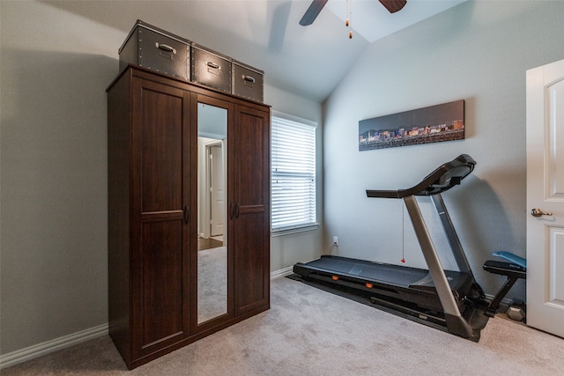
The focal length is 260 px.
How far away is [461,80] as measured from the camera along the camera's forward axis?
9.17 ft

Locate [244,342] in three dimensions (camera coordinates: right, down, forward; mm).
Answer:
(-286, 1180, 1976)

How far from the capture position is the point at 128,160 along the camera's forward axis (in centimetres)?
168

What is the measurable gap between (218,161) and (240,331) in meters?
1.41

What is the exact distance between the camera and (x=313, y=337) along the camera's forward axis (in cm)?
204

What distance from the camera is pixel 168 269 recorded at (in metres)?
1.85

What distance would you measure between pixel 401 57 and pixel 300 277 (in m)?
3.07

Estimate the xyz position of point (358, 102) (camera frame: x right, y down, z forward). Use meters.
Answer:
(1.07, -1.20, 3.64)

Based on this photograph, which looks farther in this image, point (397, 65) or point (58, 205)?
point (397, 65)

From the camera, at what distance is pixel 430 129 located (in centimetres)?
297

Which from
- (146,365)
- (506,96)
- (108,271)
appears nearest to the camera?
(146,365)

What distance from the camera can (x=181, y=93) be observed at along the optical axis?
1.90 metres

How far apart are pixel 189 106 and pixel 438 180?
2.01 m

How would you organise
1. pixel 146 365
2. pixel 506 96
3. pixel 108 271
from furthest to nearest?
pixel 506 96 → pixel 108 271 → pixel 146 365

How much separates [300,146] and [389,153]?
3.97ft

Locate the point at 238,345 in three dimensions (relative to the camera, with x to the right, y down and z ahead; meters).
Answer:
(-0.33, 1.18, 1.93)

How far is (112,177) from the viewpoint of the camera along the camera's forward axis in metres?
1.98

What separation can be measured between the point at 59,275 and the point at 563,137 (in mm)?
3946

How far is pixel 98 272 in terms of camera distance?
205 centimetres

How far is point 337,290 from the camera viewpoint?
118 inches

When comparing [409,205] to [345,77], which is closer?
[409,205]

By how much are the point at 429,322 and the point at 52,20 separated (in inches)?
148

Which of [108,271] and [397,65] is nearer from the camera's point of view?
[108,271]
